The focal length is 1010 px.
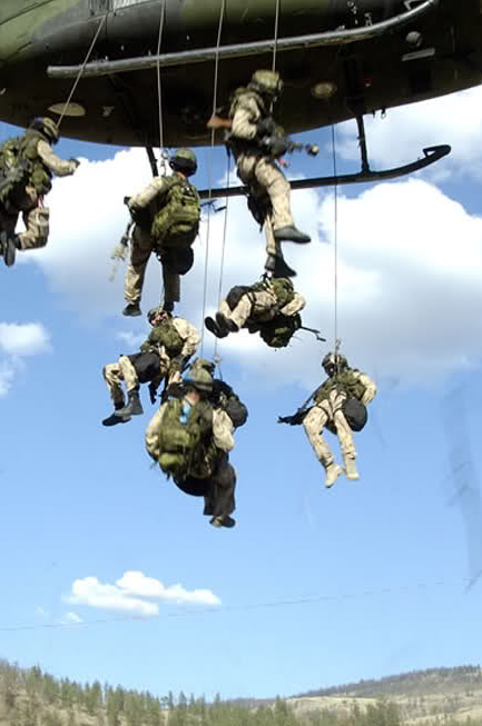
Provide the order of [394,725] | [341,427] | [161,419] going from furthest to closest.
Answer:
[394,725]
[341,427]
[161,419]

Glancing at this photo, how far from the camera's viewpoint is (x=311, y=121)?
9.68 m

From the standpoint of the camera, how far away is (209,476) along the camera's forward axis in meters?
7.87

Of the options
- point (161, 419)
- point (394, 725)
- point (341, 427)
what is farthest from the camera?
point (394, 725)

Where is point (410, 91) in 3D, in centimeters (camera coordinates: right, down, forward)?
(149, -239, 898)

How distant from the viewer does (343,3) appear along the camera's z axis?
8093 millimetres

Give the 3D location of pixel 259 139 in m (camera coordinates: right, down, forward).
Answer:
(0.15, -1.81, 8.20)

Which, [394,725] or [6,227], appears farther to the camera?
[394,725]

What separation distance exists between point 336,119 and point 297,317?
2.10 meters

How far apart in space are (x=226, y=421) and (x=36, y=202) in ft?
8.73

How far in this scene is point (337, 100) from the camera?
365 inches

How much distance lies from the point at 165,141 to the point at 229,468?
3.43 metres

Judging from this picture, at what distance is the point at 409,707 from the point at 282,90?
6.83 m

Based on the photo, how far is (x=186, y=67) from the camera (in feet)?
28.3

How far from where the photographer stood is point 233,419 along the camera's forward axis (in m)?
7.86

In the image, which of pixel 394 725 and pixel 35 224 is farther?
pixel 394 725

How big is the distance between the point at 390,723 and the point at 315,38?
9755 millimetres

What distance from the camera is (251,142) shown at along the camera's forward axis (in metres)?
8.24

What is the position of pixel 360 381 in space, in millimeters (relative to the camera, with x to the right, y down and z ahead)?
(1106, 177, 9377)

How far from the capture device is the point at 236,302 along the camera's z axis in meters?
8.50

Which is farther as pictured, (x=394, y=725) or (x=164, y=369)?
(x=394, y=725)

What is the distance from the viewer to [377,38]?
27.2 ft

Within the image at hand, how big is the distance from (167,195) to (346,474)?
297 centimetres
